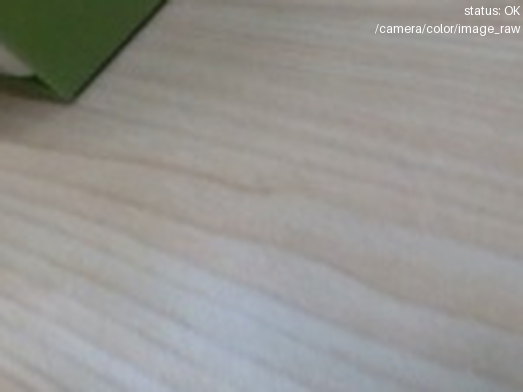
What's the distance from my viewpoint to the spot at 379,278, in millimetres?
167 millimeters.
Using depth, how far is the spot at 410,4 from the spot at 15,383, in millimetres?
158 millimeters.
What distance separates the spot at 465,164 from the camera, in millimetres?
187 millimeters.
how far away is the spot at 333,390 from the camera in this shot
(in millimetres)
149 millimeters.
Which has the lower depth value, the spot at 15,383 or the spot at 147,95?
The spot at 15,383.
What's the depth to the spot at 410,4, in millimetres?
236 millimeters.
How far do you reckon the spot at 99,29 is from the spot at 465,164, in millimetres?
114 millimeters.
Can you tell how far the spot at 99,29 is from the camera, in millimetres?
226 millimeters.
